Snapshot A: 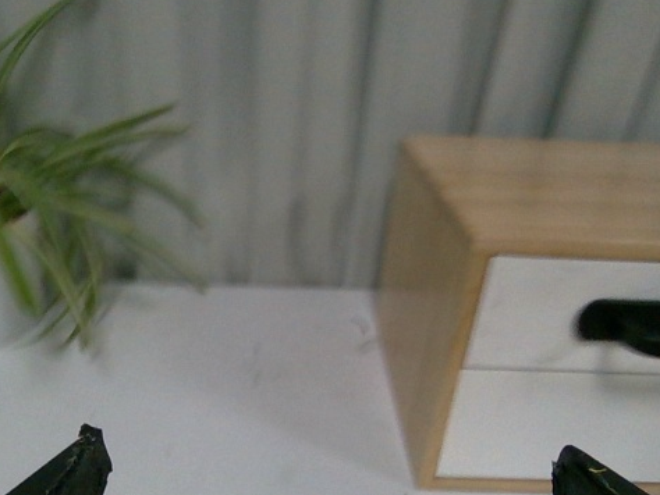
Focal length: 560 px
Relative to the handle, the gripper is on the left.
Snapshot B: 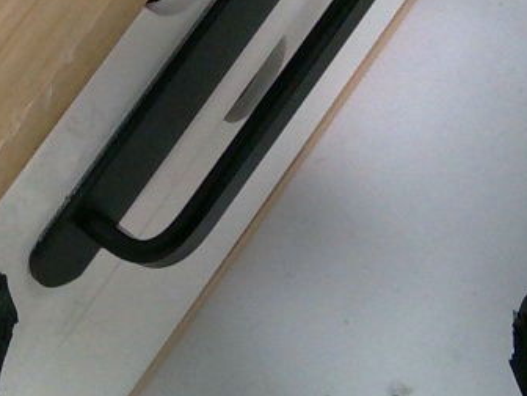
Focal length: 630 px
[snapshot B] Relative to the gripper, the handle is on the left.
